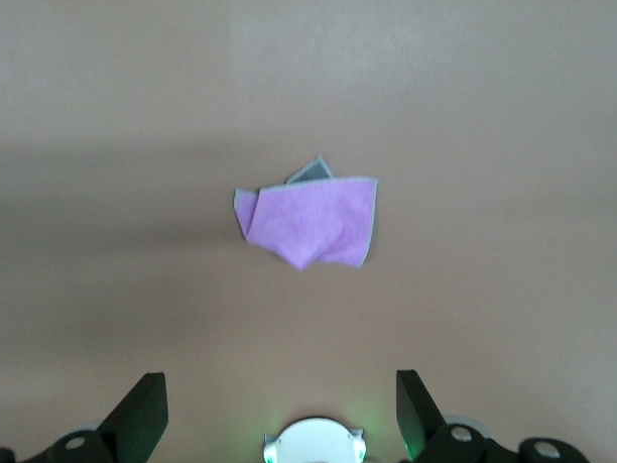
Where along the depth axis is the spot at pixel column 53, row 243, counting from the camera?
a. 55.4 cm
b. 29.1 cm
a
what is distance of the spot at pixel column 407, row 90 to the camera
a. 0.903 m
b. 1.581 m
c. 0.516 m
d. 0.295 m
c
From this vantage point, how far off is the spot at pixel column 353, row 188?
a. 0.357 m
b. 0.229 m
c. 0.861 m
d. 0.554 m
d
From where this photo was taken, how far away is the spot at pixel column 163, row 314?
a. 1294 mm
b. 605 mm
b
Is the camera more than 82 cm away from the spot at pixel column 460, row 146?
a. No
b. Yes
a
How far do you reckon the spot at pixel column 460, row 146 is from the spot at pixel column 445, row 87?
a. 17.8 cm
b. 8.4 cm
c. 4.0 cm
b
